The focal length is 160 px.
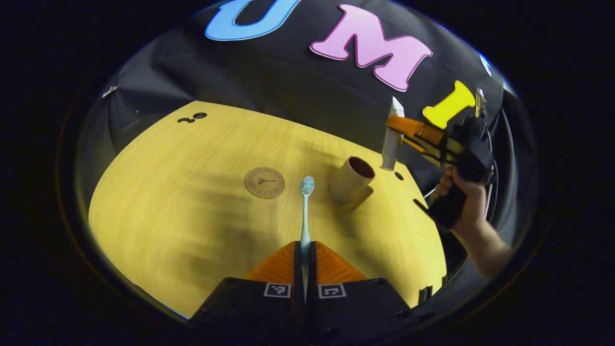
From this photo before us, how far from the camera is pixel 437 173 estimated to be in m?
0.669

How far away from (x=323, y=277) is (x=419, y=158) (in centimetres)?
79.3

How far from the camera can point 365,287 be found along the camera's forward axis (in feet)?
0.194

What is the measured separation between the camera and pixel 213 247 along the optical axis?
0.603 feet

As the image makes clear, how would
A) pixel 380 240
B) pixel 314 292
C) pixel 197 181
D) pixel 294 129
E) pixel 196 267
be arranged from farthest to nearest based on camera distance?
pixel 294 129, pixel 380 240, pixel 197 181, pixel 196 267, pixel 314 292

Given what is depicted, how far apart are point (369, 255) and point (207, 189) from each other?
36.5cm

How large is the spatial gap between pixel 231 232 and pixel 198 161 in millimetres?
199

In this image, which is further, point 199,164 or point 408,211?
point 408,211

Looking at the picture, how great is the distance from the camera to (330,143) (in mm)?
560

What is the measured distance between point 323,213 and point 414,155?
23.77 inches

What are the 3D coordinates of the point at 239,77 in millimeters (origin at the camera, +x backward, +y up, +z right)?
(-383, 385, -227)

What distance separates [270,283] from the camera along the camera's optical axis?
65mm

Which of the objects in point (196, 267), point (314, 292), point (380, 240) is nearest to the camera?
point (314, 292)

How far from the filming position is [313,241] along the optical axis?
0.133 m

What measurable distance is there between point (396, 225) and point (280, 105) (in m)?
0.587

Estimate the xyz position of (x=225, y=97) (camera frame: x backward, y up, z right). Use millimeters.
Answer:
(-448, 342, -308)

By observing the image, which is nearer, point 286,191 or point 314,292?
point 314,292

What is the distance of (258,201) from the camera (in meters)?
0.281

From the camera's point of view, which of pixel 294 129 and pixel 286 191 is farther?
pixel 294 129

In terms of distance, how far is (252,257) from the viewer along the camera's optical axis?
200mm

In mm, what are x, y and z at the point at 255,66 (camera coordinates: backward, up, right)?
(-351, 403, -165)

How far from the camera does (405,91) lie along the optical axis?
0.381m

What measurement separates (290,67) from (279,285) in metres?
0.547
